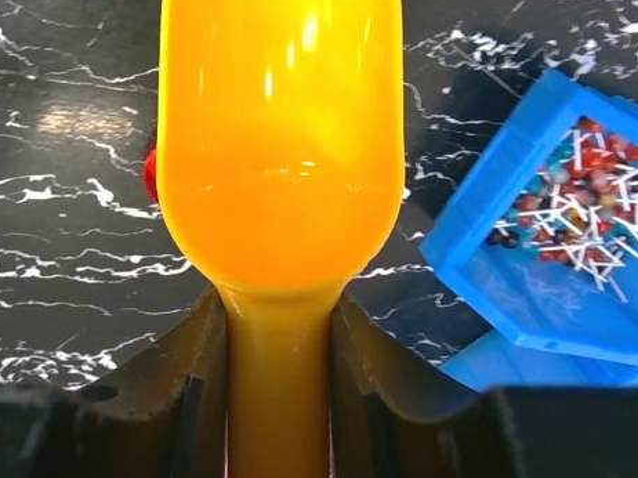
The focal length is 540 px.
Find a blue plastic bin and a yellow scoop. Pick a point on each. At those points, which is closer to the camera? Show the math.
Blue plastic bin: pixel (547, 306), depth ≈ 39.9 cm
Yellow scoop: pixel (281, 151), depth ≈ 11.1 cm
Compare the depths: 11.1 < 39.9
Closer to the camera: yellow scoop
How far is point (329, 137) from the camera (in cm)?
11.2
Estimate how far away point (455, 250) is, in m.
0.37
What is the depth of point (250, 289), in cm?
11.3
